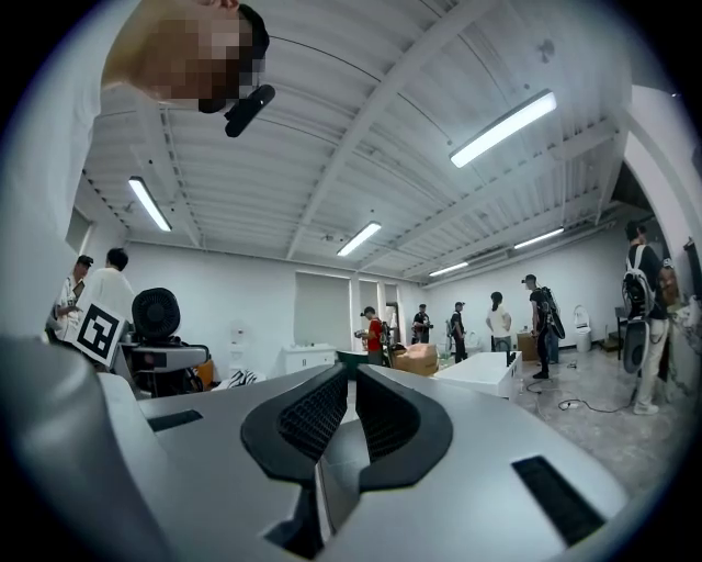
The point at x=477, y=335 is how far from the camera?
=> 389 centimetres
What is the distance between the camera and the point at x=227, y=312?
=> 271 centimetres
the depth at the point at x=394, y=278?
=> 501 centimetres
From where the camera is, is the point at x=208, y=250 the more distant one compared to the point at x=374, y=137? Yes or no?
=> Yes
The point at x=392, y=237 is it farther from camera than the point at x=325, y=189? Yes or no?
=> Yes
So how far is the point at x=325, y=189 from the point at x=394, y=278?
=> 377 centimetres
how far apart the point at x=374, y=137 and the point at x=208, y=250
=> 358 centimetres
